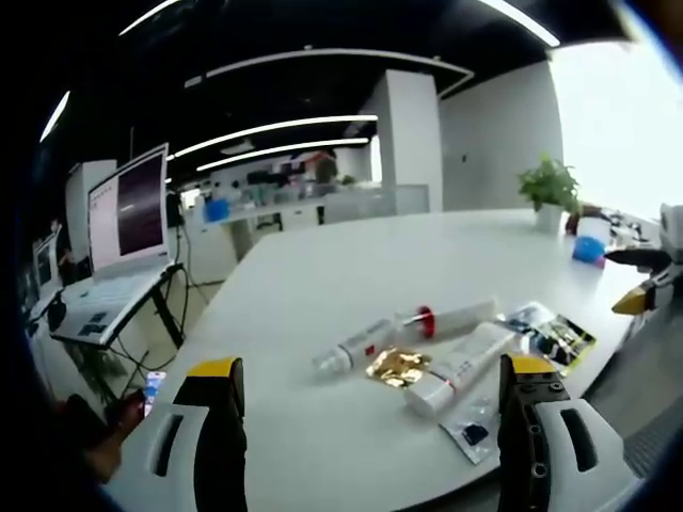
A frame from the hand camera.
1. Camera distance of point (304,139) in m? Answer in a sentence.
Judging by eye, point (304,139) is 4.63 m from the camera.
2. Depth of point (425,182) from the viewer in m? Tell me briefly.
The z-distance from the camera to point (425,182) is 2.74 m.
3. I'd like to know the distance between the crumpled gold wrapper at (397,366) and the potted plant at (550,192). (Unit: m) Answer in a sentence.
The Euclidean distance from the crumpled gold wrapper at (397,366) to the potted plant at (550,192) measures 1.00 m.
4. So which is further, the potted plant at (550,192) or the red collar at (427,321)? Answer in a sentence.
Comparing the potted plant at (550,192) with the red collar at (427,321), the object at greater depth is the potted plant.
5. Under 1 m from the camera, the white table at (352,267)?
Yes.
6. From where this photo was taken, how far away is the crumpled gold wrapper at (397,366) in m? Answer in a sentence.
The estimated depth of the crumpled gold wrapper at (397,366) from the camera is 0.26 m.
